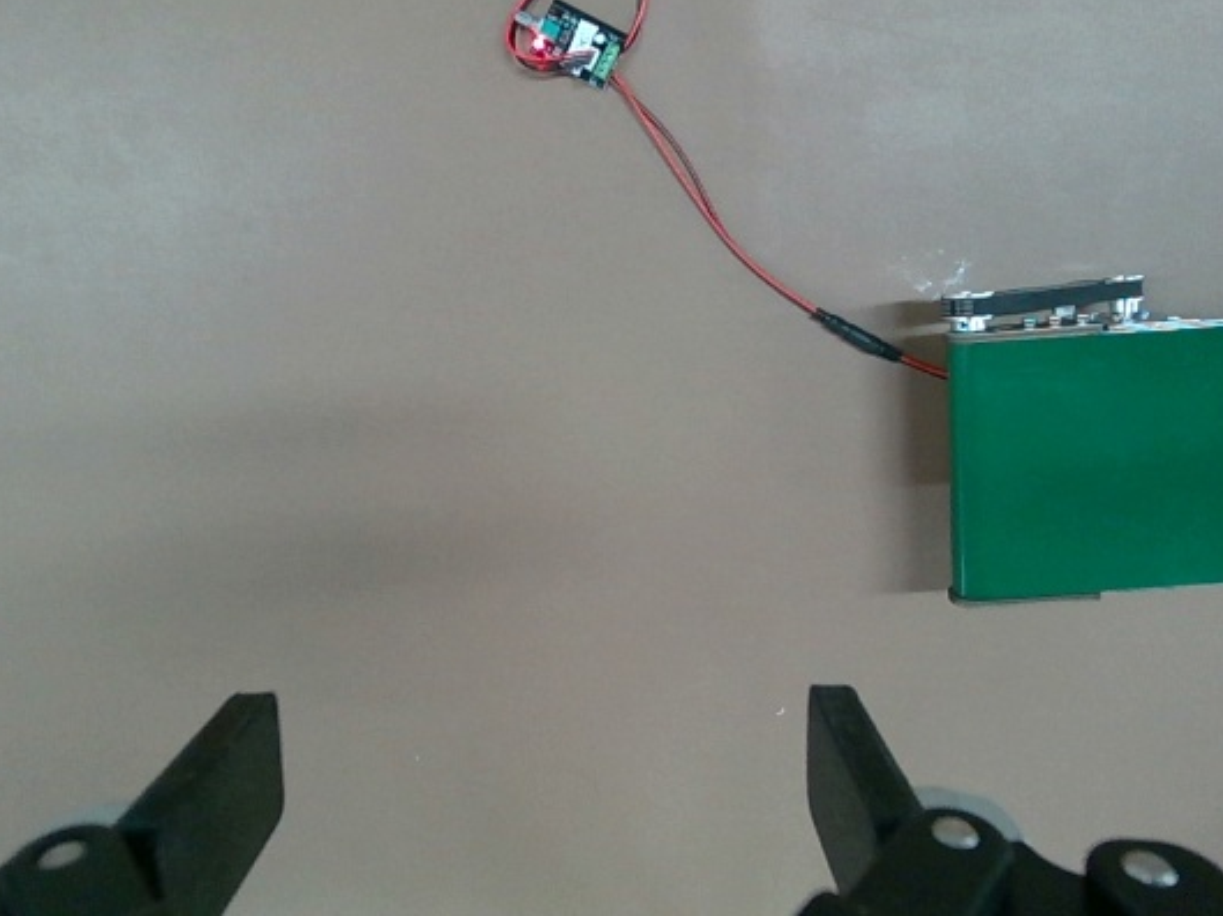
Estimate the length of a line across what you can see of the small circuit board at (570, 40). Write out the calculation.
True size: about 5.0 cm
Edges: (540, 25), (617, 64)
Size in pixels = sqrt((617 - 540)^2 + (64 - 25)^2) = 86 px
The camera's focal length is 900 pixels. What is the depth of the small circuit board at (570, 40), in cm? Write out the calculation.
Depth = focal length * true size / size in pixels = 900 * 5.0 / 86 = 52.3 cm
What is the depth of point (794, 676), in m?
0.593
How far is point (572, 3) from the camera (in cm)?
53.3
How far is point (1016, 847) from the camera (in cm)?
10.3
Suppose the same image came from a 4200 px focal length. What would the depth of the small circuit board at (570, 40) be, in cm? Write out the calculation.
Depth = focal length * true size / size in pixels = 4200 * 5.0 / 86 = 244.2 cm
